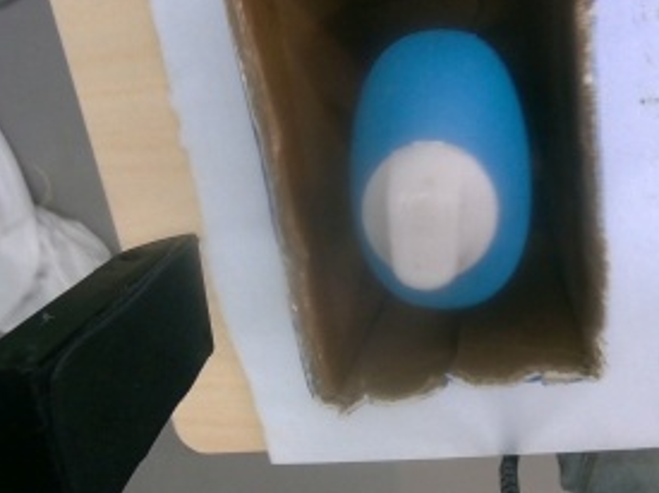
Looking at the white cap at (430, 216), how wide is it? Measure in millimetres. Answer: 31
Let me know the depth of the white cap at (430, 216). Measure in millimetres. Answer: 115
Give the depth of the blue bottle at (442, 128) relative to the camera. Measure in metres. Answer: 0.131
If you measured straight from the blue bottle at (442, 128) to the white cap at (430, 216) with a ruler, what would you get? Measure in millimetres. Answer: 28
